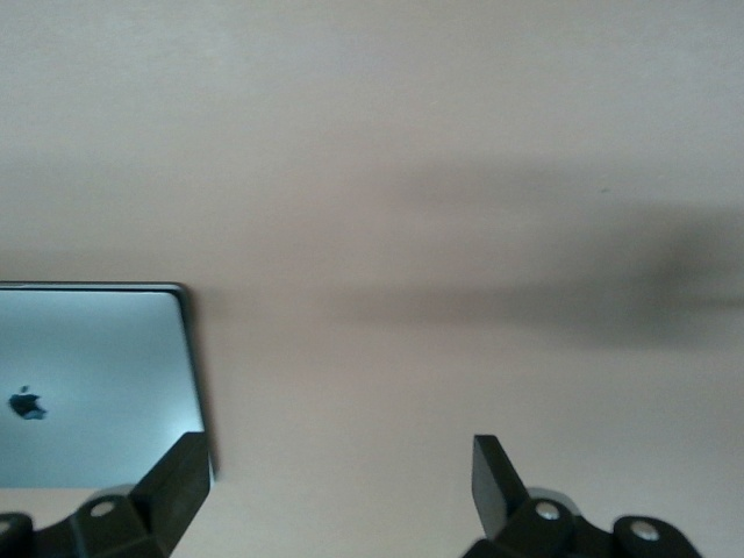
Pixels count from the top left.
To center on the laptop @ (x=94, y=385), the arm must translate left.
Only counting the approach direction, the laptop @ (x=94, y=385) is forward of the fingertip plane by 22 cm.
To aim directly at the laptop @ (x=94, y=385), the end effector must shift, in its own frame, down.
